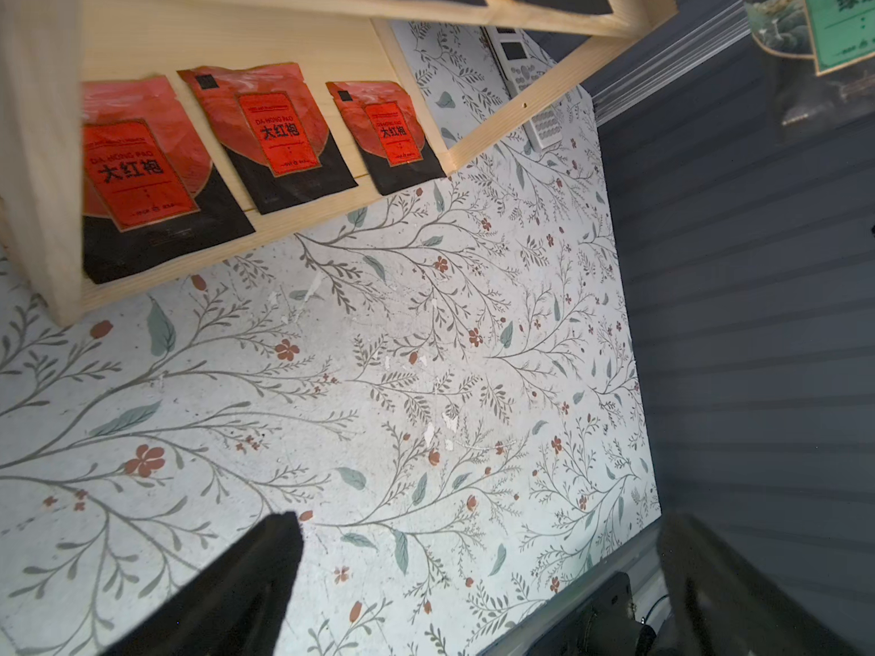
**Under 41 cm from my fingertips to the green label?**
yes

